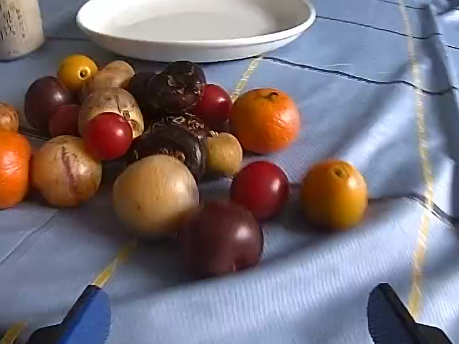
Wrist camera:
1. Is the dark red plum small enough across to fit a 2 in opening? Reply YES or NO.
YES.
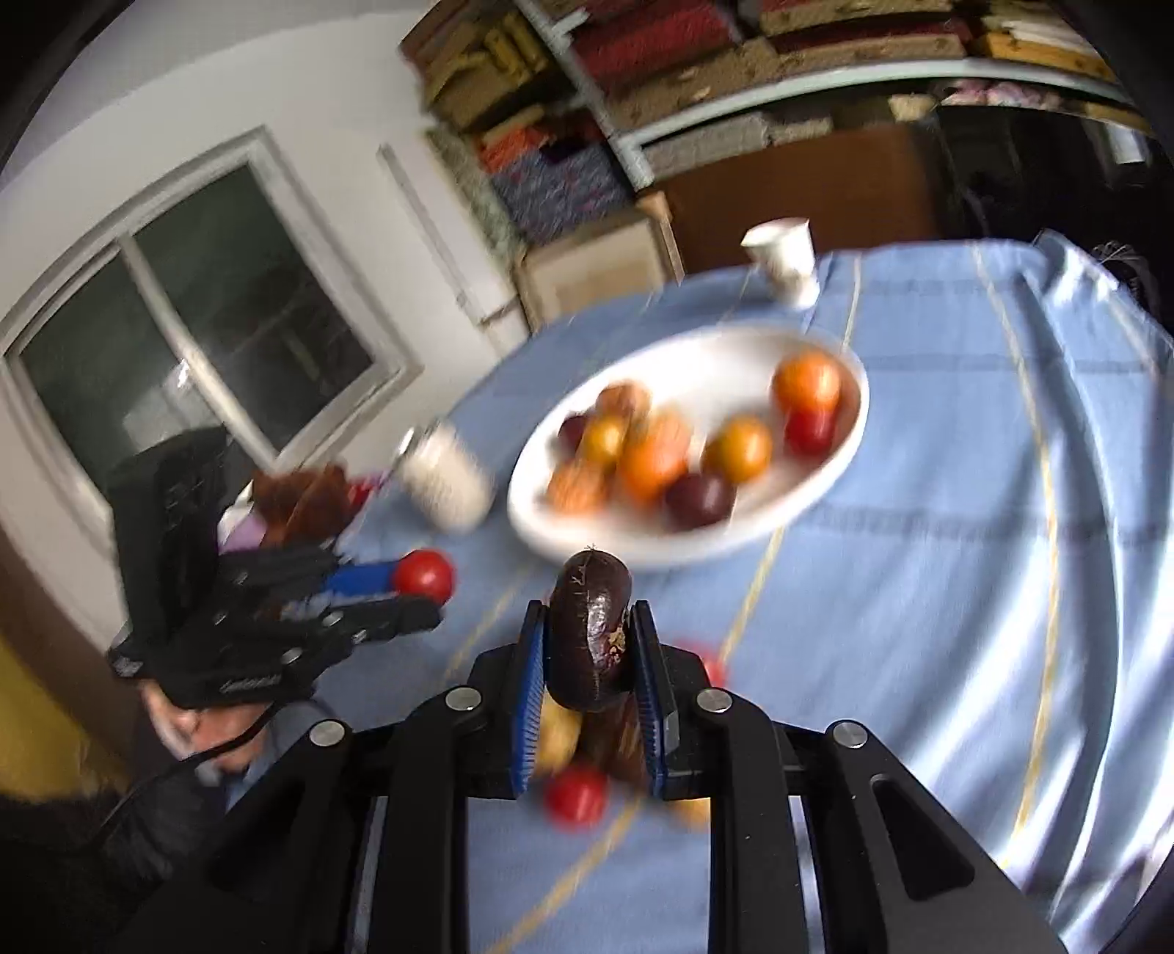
2. Is the dark purple fruit small enough across to fit a 2 in opening? Reply YES or NO.
YES.
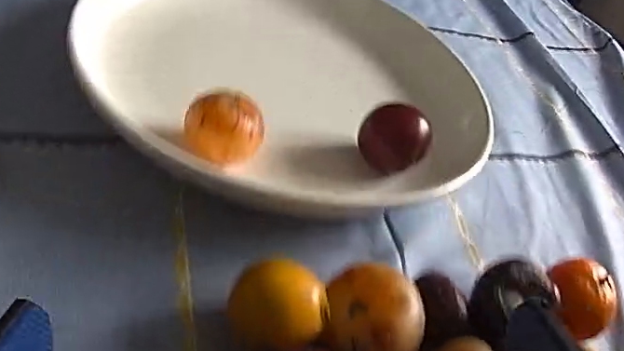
3. Is the dark red fruit seen at (394,137) small enough across to fit a 3 in opening? Reply YES or NO.
YES.
